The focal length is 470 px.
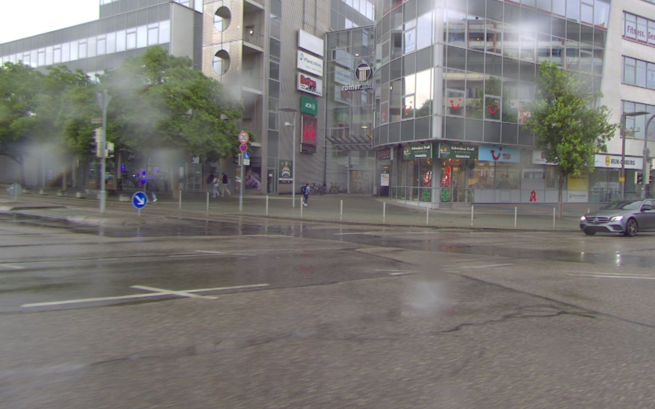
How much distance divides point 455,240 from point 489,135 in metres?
19.5

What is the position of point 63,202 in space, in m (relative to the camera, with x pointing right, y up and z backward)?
(-12.24, 0.10, -22.62)

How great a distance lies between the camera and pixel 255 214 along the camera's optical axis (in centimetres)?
2550

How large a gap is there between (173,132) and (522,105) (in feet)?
74.3

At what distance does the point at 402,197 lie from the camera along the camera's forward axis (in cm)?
3413

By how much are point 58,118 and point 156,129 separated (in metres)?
13.6

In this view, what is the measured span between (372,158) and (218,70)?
17.8m

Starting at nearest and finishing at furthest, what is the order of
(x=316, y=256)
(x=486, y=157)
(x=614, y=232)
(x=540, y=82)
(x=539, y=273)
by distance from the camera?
(x=539, y=273) → (x=614, y=232) → (x=540, y=82) → (x=486, y=157) → (x=316, y=256)

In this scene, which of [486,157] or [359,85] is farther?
[359,85]

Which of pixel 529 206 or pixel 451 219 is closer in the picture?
pixel 451 219

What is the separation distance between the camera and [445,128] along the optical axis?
28772 millimetres

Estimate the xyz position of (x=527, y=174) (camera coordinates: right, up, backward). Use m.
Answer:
(15.24, 2.18, -34.90)

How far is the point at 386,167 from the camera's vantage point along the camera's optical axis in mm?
43732

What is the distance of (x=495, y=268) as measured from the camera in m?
8.43

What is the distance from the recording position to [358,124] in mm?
45913

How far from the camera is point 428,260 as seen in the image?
9.08 m

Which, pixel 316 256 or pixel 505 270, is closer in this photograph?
pixel 505 270

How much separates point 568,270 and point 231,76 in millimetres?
34507

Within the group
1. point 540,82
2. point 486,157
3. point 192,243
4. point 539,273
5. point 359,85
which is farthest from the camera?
point 359,85

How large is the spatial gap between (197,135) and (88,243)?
21.5 metres

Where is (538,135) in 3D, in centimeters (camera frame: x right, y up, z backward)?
(1383, 432, -2982)

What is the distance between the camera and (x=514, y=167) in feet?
114

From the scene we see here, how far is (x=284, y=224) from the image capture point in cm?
4366
